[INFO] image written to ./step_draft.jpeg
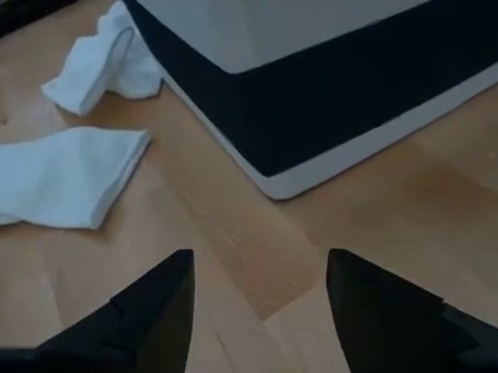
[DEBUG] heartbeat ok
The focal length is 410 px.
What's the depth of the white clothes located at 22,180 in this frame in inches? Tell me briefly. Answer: Roughly 11.4 inches from the viewpoint.
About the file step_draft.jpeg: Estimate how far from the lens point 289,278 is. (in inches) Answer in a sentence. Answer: It's about 8.0 inches away.
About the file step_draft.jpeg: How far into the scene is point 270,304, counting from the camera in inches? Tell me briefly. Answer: Close to 7.7 inches.
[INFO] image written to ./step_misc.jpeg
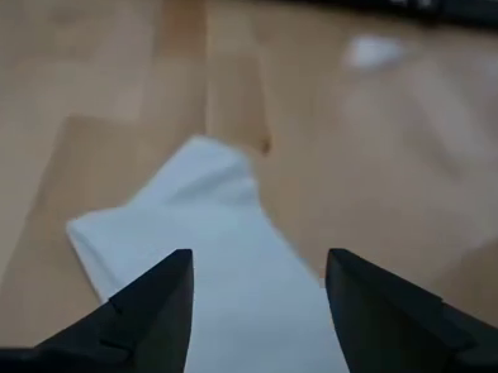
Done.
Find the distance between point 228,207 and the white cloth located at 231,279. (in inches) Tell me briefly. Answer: roughly 2.0 inches
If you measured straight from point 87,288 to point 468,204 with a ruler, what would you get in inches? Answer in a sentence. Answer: I'd say 9.7 inches.
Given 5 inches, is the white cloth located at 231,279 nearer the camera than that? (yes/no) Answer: no
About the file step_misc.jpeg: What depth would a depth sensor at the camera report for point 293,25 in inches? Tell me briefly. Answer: Approximately 17.9 inches.
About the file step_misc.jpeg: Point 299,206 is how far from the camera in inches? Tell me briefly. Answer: 10.0 inches.
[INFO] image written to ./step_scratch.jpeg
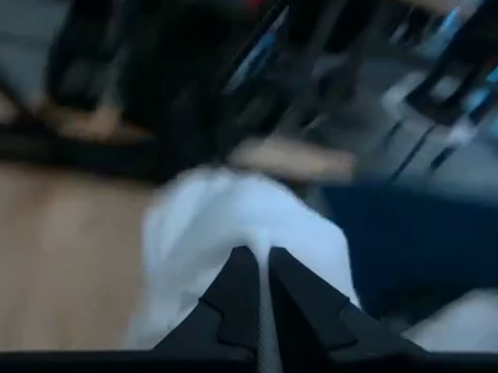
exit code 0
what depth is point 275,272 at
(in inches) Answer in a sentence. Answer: I'd say 3.5 inches.
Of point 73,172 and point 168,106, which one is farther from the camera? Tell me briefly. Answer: Point 73,172, by depth.
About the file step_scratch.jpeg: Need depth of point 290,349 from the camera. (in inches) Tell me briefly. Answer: 3.0 inches, roughly.
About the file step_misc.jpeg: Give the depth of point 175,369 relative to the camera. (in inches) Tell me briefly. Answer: About 3.2 inches from the camera.
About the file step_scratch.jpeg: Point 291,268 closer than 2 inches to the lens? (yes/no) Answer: no
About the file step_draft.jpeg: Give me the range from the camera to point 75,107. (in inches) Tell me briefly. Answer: Around 13.3 inches.
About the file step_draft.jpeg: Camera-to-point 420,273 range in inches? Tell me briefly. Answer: Roughly 7.5 inches from the viewpoint.
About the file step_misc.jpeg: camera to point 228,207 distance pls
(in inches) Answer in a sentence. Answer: I'd estimate 9.2 inches.
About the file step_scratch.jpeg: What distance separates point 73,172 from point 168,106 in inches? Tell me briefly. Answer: About 12.2 inches apart.
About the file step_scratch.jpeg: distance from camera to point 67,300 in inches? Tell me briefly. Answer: Around 15.4 inches.
